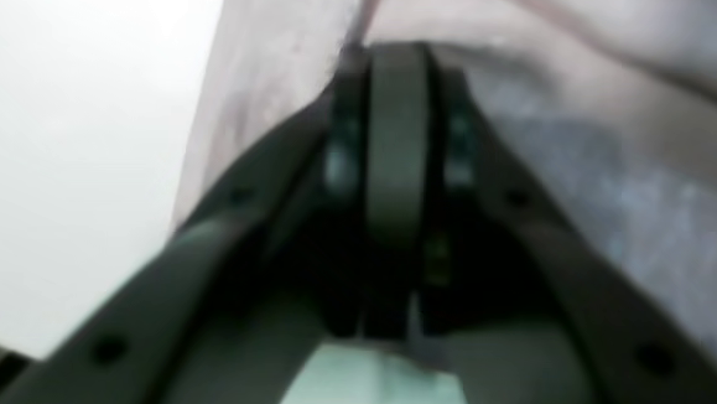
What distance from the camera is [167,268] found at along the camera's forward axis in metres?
0.077

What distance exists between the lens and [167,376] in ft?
0.212

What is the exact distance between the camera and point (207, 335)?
7.3cm

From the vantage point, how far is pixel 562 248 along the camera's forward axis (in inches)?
3.04

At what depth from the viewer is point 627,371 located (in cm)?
6.2

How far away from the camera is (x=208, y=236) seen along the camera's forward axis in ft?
0.267

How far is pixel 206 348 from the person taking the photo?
7.3cm

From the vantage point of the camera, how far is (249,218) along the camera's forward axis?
0.085m

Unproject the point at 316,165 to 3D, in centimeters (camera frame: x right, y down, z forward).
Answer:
(-0.6, -0.5, 9.5)

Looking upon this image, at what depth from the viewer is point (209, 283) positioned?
2.94 inches

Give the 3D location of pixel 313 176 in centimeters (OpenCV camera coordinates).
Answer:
(-0.6, -0.4, 9.3)

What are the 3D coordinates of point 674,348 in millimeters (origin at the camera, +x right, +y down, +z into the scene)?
(31, 14, 65)
